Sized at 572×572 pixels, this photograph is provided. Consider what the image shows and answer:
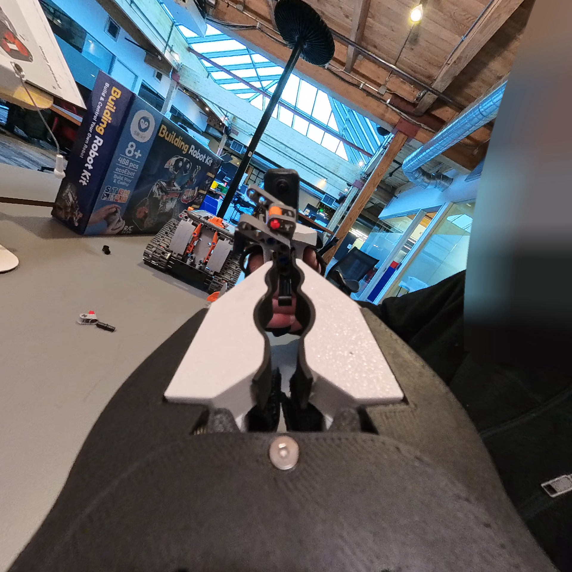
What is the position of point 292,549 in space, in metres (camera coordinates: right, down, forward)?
(0.001, 0.042, 0.038)

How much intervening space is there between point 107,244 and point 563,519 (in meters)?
0.590

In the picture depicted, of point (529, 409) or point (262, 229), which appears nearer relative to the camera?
point (262, 229)

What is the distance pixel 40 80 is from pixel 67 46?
296.00 inches

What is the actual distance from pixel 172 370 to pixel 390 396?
61mm

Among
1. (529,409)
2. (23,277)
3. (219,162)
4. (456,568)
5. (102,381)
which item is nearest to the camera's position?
(456,568)

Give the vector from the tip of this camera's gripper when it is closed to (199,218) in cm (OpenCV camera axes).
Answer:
(-13.9, -9.3, 23.5)

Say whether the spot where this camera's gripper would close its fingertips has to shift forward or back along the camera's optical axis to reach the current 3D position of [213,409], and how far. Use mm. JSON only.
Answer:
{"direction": "back", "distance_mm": 90}

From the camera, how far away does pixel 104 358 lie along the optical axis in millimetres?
215

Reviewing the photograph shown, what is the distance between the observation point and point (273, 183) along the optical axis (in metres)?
0.300

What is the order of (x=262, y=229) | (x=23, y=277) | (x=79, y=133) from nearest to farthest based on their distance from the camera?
(x=262, y=229), (x=23, y=277), (x=79, y=133)

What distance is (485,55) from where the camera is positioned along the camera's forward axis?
263.2 centimetres

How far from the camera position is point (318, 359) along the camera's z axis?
0.242ft

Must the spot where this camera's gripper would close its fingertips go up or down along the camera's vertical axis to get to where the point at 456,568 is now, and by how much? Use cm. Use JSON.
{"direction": "down", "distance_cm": 5.8}

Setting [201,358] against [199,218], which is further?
[199,218]

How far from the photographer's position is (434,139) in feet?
10.236

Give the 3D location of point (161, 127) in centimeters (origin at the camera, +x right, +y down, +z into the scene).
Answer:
(-20.4, -26.1, 39.5)

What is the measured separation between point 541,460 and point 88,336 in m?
0.407

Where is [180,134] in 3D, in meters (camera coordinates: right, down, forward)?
(-0.193, -0.277, 0.440)

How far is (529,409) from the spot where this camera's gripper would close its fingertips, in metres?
0.269

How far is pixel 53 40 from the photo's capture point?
0.981ft

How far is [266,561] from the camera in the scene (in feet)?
0.121

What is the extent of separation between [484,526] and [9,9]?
501 mm

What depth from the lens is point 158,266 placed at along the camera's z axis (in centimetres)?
40.4

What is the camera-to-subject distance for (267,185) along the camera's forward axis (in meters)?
0.301

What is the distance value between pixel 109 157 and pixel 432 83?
4.599 metres

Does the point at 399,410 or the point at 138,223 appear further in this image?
the point at 138,223
